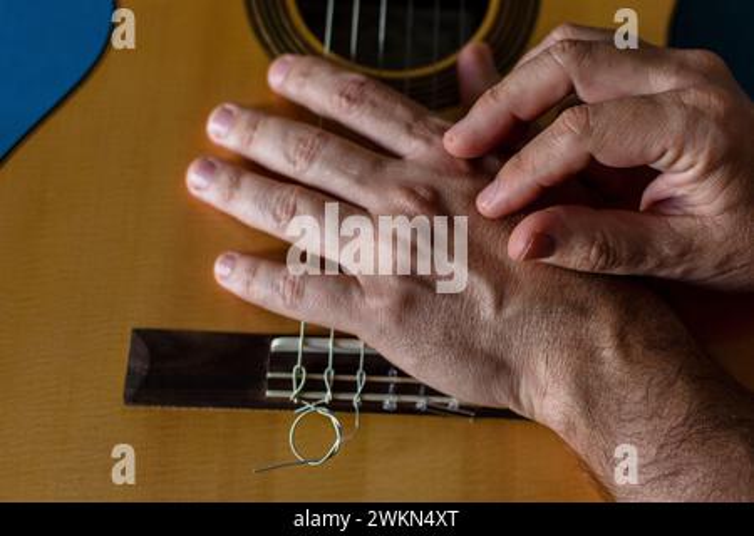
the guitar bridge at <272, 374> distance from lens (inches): 20.2
